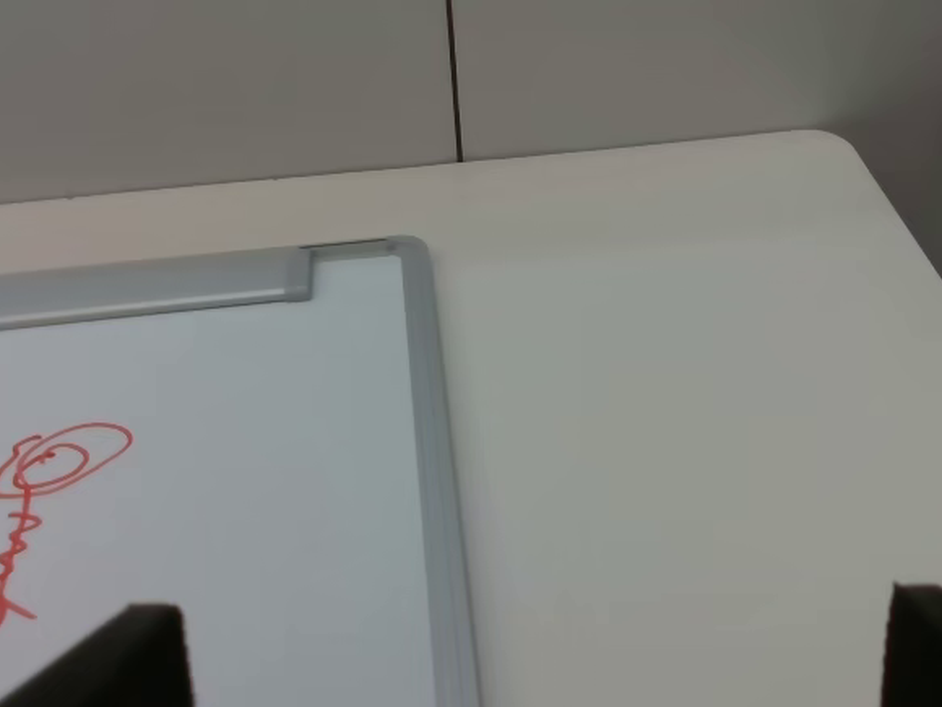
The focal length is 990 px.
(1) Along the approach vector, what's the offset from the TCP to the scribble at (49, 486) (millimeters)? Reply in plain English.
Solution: 325 mm or so.
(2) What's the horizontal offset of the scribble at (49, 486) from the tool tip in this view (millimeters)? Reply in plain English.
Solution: Should be 209 mm left.
